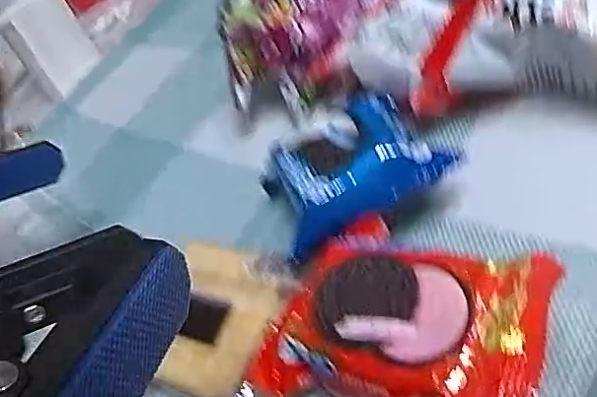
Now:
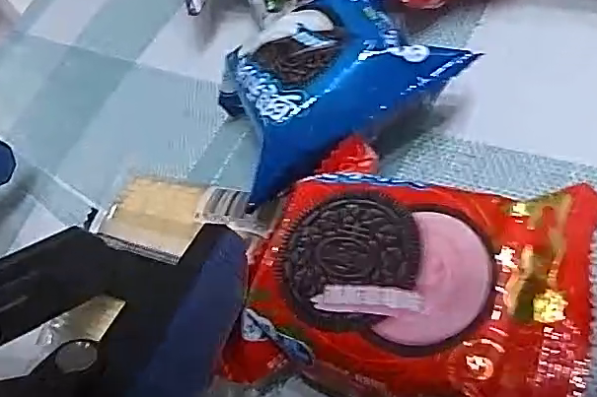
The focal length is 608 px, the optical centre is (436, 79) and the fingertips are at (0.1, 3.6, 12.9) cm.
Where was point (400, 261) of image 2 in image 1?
[403, 301]
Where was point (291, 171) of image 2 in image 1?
[324, 237]
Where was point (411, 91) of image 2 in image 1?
[418, 184]
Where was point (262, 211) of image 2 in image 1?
[300, 267]
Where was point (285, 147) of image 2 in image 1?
[320, 220]
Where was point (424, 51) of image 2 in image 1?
[429, 153]
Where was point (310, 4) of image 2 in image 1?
[339, 109]
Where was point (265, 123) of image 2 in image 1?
[304, 202]
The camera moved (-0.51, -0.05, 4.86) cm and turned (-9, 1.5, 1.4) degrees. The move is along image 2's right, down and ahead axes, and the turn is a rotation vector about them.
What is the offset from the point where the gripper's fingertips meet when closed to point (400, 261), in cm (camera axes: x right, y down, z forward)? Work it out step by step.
Match in image 1: (403, 301)
Lens distortion: too large to triangulate
Estimated depth ≈ 11.3 cm
Right of the camera = (x - centre x) * depth / focal length = (400 - 436) * 11.3 / 608 = -0.7 cm
Down from the camera = (y - centre y) * depth / focal length = (261 - 79) * 11.3 / 608 = 3.4 cm
Offset = (right, down, depth) - fingertips = (-0.7, 3.4, 11.3) - (0.1, 3.6, 12.9) = (-0.8, -0.2, -1.6) cm
Between the fingers? yes
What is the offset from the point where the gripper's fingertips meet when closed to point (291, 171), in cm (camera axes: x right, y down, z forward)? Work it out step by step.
Match in image 1: (324, 237)
Lens distortion: too large to triangulate
Estimated depth ≈ 14.8 cm
Right of the camera = (x - centre x) * depth / focal length = (291 - 436) * 14.8 / 608 = -3.5 cm
Down from the camera = (y - centre y) * depth / focal length = (171 - 79) * 14.8 / 608 = 2.2 cm
Offset = (right, down, depth) - fingertips = (-3.5, 2.2, 14.8) - (0.1, 3.6, 12.9) = (-3.6, -1.4, 1.9) cm
Between the fingers? no
